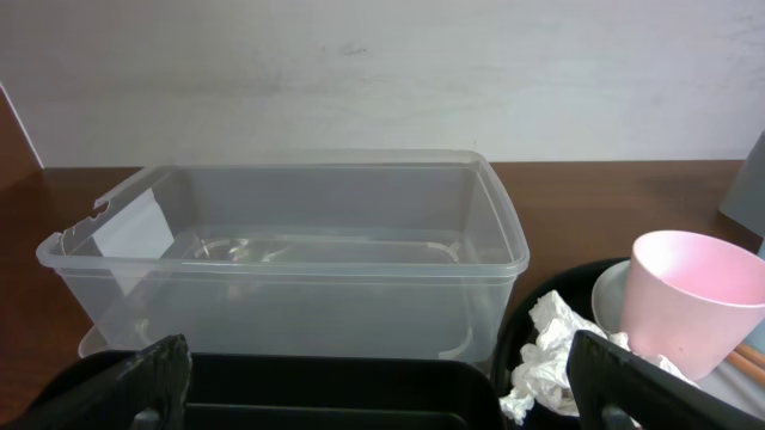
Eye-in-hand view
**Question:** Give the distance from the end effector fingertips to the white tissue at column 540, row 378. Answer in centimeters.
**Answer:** 17.5 centimeters

